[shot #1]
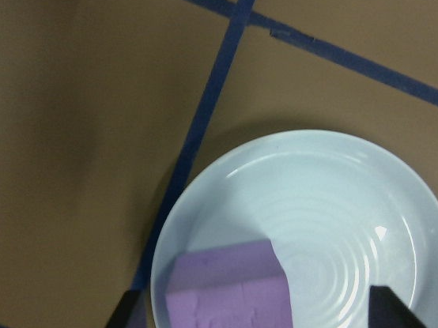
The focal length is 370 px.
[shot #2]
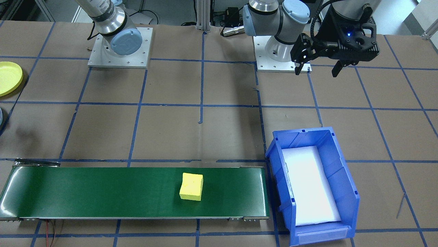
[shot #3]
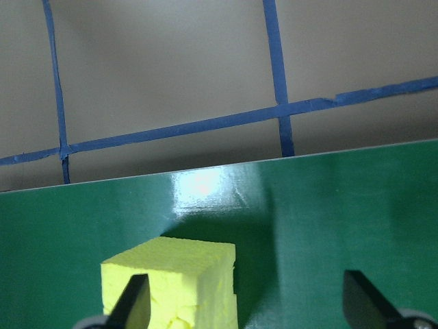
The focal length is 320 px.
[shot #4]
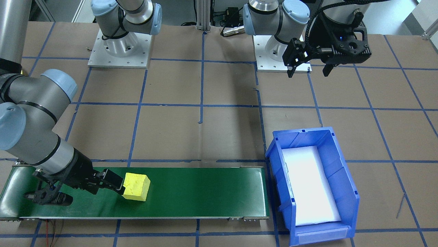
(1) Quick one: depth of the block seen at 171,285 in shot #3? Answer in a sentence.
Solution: Measured from the camera, the block seen at 171,285 in shot #3 is 16.6 cm away.
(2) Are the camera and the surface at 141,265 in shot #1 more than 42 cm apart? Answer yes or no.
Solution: no
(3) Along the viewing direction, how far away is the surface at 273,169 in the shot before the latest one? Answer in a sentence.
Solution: The distance from the camera to the surface at 273,169 in the shot before the latest one is 19.9 cm.
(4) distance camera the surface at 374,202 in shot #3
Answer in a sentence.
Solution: The camera is separated from the surface at 374,202 in shot #3 by 18.0 cm.
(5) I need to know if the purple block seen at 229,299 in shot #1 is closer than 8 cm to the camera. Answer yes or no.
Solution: no
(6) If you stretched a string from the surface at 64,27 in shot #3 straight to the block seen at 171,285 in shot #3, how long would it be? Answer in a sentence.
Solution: The vector from the surface at 64,27 in shot #3 to the block seen at 171,285 in shot #3 has a length of 31.6 cm.
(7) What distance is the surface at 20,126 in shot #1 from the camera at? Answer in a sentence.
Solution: From the lens, the surface at 20,126 in shot #1 is about 23.5 cm away.
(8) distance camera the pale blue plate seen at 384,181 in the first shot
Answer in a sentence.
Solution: From the look of it, the pale blue plate seen at 384,181 in the first shot is 23.5 cm from the camera.
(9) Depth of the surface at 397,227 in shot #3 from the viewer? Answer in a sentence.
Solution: The surface at 397,227 in shot #3 appears at a camera distance of 17.6 cm.
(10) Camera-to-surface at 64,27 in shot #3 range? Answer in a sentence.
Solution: The photo places the surface at 64,27 in shot #3 at a depth of 34.7 cm.
